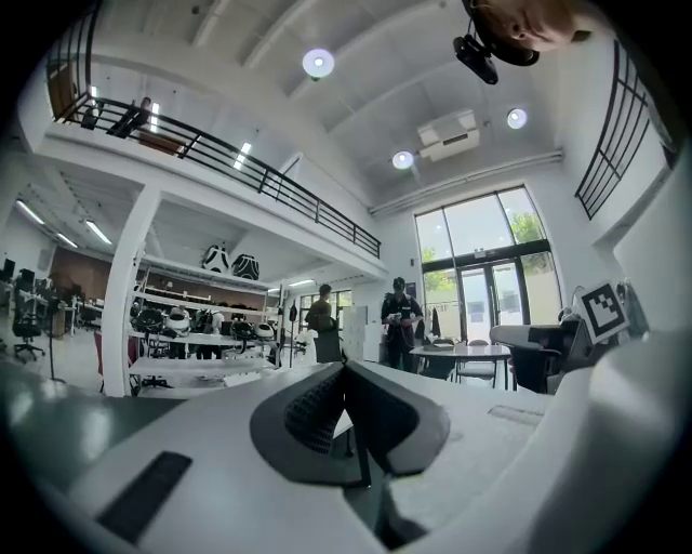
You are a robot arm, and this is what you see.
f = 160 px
distance from camera to the point at 242,278	1.98 m.
the point at 393,169 depth value	4.67 m.
range the point at 396,144 to the point at 470,181	2.37 m.
depth margin the point at 330,143 over the point at 264,333	1.83 m.
the point at 396,144 range from camera	3.79 m.
camera depth of the point at 470,181	3.53 m.
measured distance the point at 330,143 to the point at 242,278	4.50 m.
the point at 393,169 ↔ the point at 264,333 distance	5.76 m.
